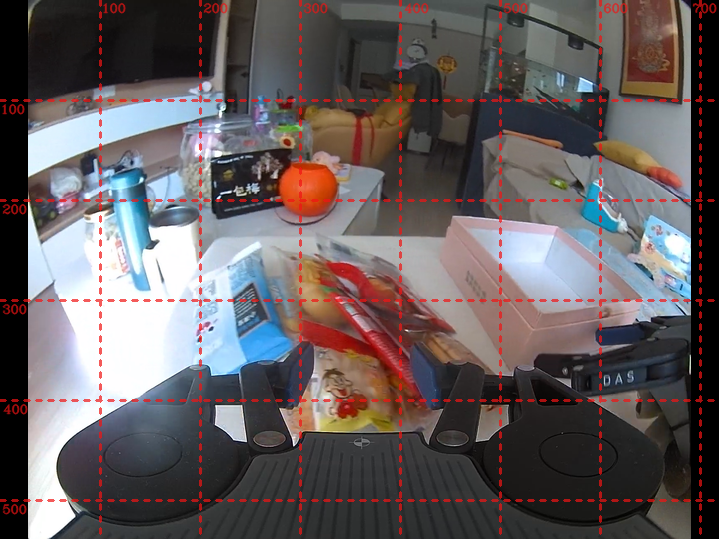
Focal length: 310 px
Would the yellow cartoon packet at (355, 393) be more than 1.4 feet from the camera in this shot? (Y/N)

N

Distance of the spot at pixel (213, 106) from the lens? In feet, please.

6.4 feet

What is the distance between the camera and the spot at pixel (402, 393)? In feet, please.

0.7 feet

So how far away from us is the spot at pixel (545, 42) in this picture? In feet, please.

7.2 feet

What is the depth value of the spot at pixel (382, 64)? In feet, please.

16.6 feet

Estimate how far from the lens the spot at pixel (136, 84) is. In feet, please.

4.2 feet

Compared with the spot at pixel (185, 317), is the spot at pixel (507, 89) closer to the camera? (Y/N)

N

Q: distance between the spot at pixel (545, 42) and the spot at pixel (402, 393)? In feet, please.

12.6 feet

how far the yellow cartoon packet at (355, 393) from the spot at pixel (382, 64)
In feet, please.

21.1 feet

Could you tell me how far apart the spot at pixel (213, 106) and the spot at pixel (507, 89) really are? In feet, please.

7.0 feet

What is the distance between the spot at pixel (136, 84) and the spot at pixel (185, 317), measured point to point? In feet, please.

6.5 feet

